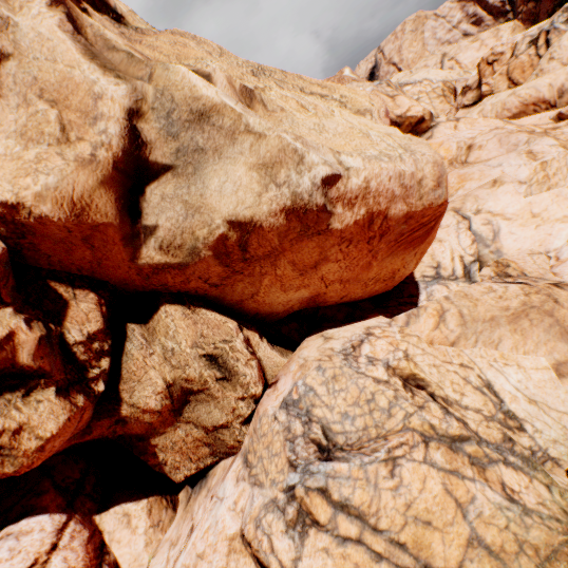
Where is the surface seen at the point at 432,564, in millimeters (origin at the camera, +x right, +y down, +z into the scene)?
(2543, 4839, 5792)

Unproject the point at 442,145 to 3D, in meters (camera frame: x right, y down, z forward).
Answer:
(7.23, -6.34, 16.19)

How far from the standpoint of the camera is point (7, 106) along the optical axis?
580 cm

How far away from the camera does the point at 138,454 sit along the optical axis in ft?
31.8

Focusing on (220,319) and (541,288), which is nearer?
(220,319)

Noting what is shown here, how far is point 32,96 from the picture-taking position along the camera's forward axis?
5.86 m

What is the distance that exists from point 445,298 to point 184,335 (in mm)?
7267

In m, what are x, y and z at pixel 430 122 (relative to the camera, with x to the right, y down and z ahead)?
(8.04, -8.89, 19.59)

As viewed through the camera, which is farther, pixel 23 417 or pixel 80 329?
pixel 80 329

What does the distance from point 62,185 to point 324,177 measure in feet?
14.8

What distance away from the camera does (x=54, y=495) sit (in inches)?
360

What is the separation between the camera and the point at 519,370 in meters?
8.61

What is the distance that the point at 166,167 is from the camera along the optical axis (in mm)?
6630

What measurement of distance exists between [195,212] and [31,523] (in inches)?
365

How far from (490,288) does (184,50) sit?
13265mm

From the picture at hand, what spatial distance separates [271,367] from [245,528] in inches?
157

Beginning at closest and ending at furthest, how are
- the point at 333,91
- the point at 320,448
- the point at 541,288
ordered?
the point at 320,448 → the point at 541,288 → the point at 333,91

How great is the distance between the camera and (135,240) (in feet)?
22.2

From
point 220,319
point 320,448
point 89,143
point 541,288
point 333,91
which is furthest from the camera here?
point 333,91

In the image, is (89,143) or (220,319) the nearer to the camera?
(89,143)

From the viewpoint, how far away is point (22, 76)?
19.5ft

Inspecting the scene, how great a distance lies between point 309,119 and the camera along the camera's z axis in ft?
26.9

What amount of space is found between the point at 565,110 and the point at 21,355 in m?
23.3
